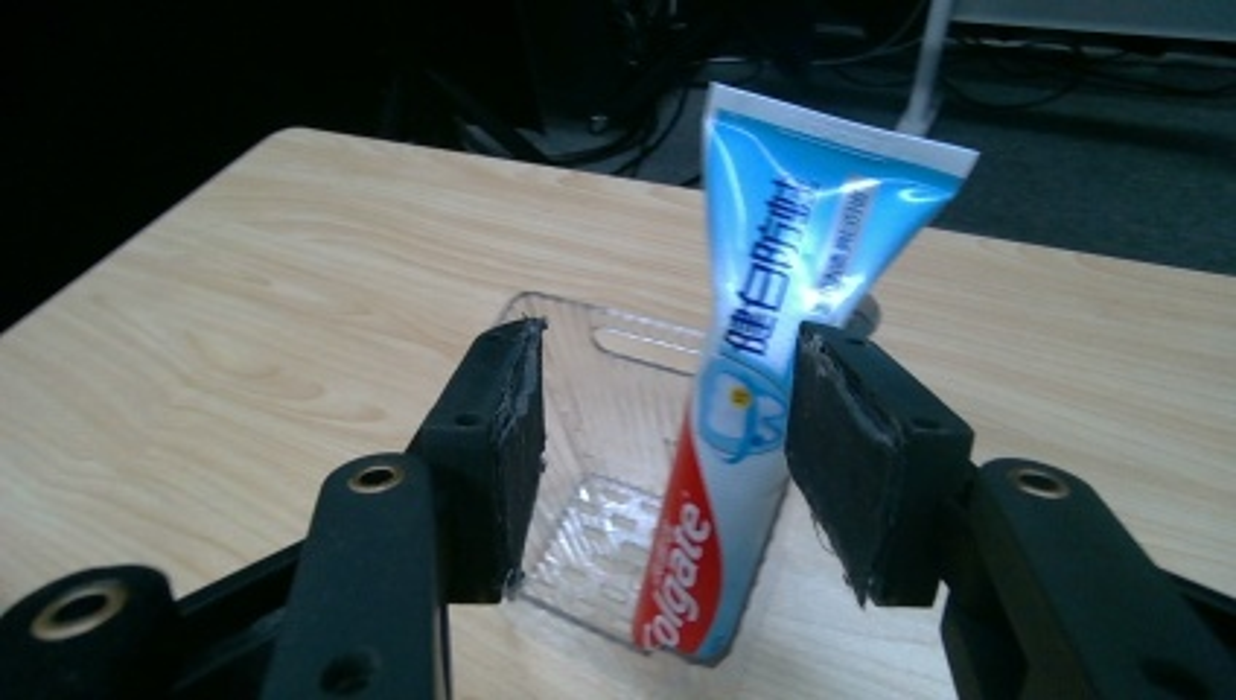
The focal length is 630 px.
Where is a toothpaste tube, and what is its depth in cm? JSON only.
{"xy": [829, 188], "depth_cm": 14.4}
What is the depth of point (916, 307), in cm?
34.0
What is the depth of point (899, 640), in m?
0.239
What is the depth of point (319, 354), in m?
0.393
